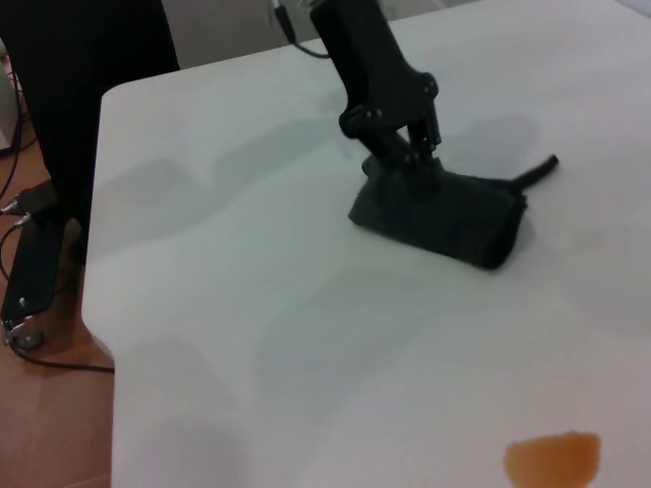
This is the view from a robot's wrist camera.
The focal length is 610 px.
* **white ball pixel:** not in frame
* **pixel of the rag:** column 448, row 216
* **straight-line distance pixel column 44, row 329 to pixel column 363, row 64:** 1266 mm
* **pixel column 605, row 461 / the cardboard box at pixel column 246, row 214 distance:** cardboard box not found
